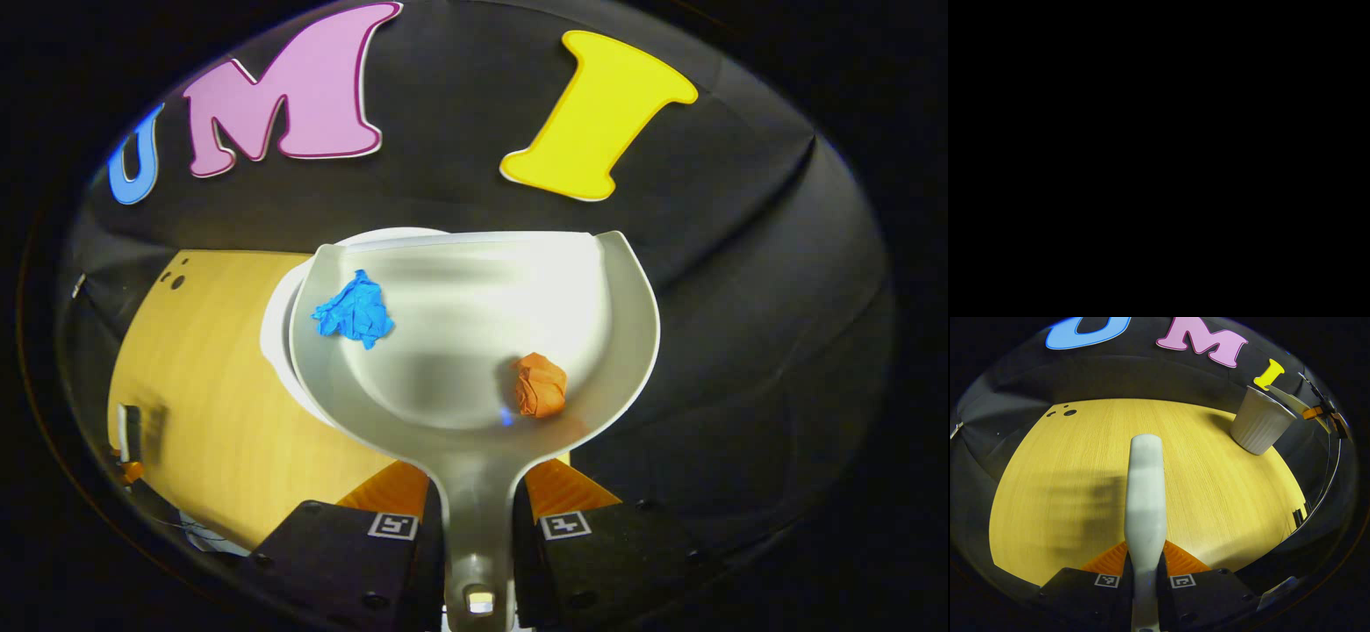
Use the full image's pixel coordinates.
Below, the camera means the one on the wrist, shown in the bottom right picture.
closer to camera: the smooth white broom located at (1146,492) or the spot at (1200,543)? smooth white broom located at (1146,492)
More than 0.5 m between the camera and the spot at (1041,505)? nope
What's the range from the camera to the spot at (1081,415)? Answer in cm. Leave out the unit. 41.7
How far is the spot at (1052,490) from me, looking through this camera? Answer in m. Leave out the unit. 0.231
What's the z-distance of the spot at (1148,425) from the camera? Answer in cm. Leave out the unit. 43.0
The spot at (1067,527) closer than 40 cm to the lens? yep
